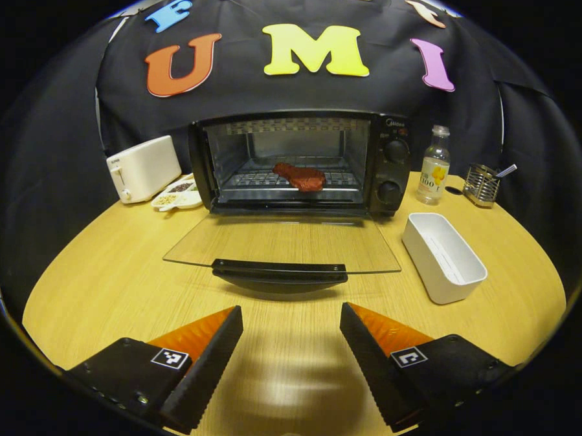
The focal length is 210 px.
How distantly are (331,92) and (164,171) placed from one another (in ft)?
1.800

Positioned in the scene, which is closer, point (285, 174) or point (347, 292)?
point (347, 292)

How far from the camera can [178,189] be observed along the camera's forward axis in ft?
1.478

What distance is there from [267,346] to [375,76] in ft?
2.526

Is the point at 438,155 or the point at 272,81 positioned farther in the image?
the point at 272,81

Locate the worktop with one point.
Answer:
(94, 290)

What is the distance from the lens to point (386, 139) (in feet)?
0.777

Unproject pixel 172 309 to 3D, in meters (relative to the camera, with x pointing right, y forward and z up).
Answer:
(-0.137, 0.188, -0.118)

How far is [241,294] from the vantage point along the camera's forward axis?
0.699 ft

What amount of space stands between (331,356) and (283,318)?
65 millimetres

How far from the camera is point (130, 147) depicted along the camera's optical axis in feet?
1.830

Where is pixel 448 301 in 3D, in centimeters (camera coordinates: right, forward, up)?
(17.7, 16.4, -10.6)

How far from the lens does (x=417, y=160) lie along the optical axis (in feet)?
1.976

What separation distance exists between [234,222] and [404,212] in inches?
12.06

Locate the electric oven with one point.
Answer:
[298, 163]

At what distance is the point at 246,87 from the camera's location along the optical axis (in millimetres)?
497

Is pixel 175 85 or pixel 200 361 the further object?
pixel 175 85

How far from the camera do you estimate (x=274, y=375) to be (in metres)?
0.128

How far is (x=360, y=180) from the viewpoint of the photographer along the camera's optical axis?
31.2cm
